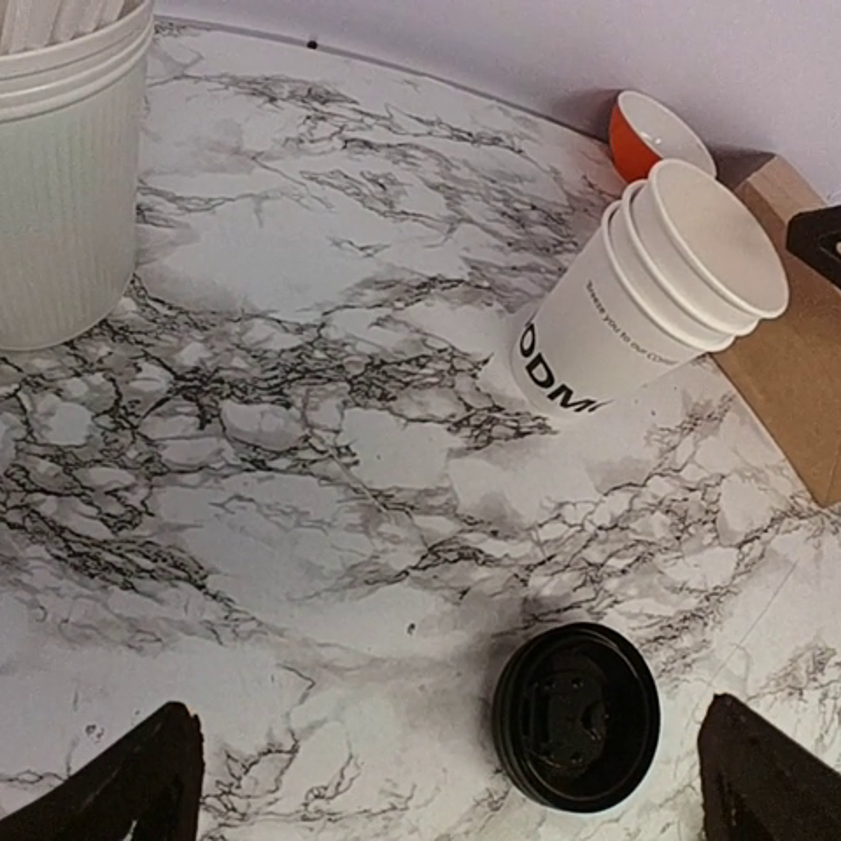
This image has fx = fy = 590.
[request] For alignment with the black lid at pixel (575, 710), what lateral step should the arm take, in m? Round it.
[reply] 0.06 m to the right
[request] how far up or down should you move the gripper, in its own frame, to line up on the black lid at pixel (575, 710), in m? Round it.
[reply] 0.13 m down
